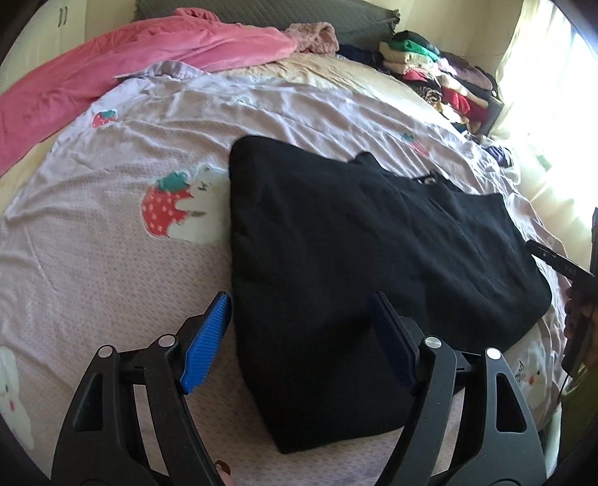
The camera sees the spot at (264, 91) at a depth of 325 mm.
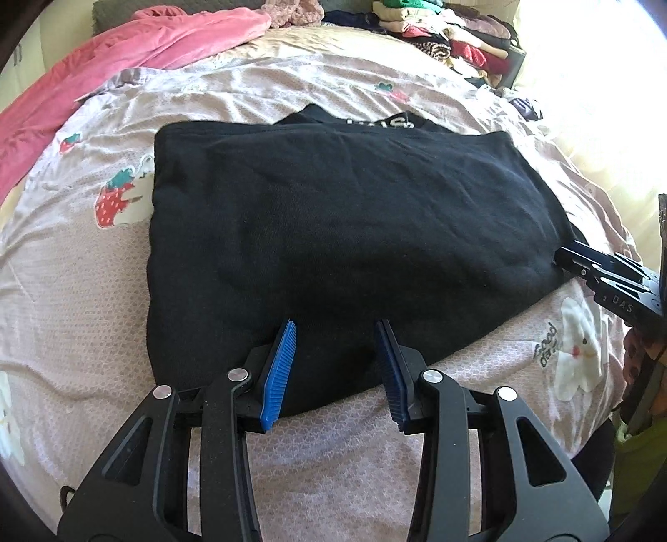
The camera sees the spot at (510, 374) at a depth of 131 mm.
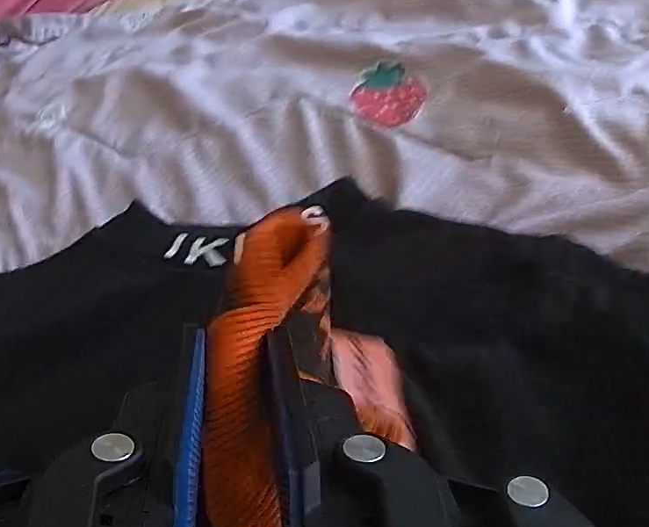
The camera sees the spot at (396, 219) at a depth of 292 mm.
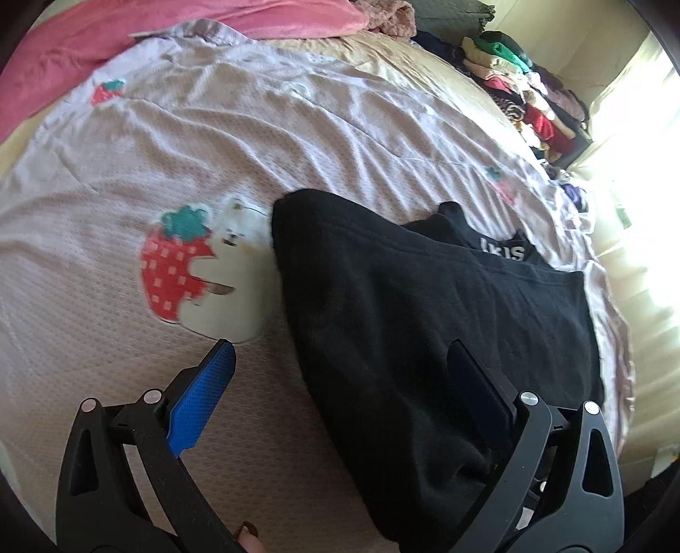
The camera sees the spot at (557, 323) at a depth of 199 mm.
